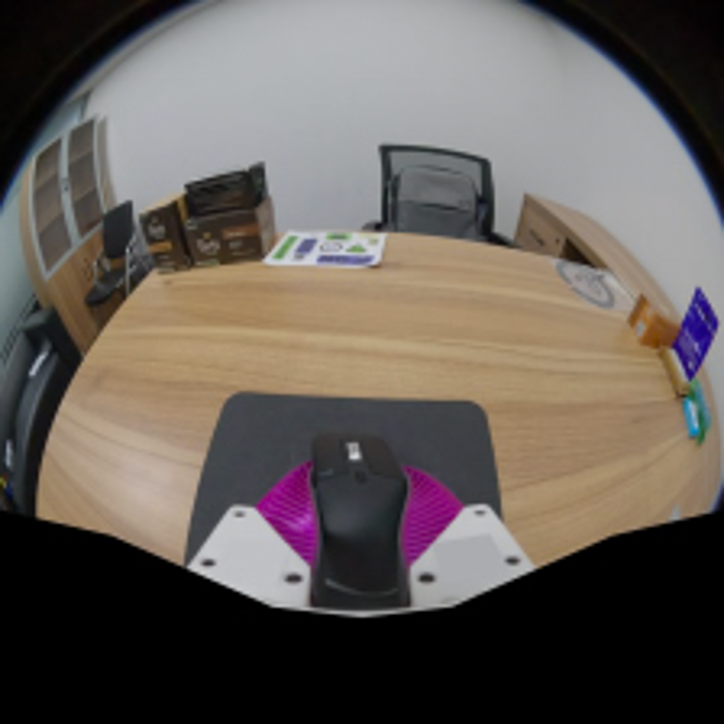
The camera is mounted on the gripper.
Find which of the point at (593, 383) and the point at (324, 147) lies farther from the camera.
point at (324, 147)
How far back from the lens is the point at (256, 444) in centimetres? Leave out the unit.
23.4
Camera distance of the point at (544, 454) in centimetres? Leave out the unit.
22.3
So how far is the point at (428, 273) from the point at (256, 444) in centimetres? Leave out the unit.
34.8
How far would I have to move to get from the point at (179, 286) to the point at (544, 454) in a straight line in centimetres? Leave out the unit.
59.0
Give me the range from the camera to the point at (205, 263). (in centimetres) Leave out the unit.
44.7
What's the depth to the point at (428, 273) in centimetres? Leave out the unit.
42.4
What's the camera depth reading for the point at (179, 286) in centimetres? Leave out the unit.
41.9
